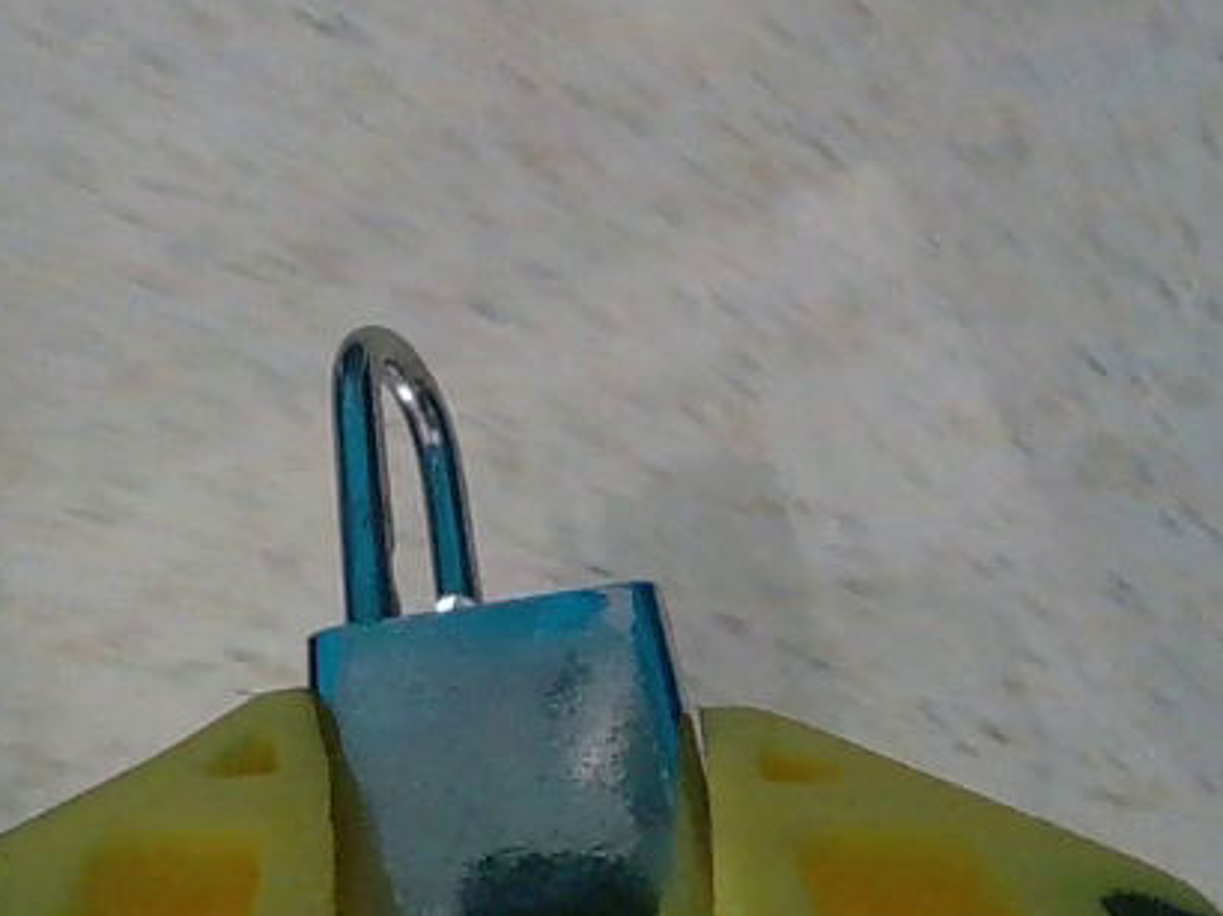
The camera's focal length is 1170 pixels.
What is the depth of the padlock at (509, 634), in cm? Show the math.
Real size ≈ 2.8 cm
Edge pixels: (311, 670), (661, 607)
Apparent size = √((661 − 311)² + (670 − 607)²) = 356 px
Depth = focal length × real size ÷ apparent size = 1170 × 2.8 ÷ 356 = 9.2 cm
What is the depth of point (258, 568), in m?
0.191
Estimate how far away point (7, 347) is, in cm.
20.5
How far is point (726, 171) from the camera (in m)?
0.191
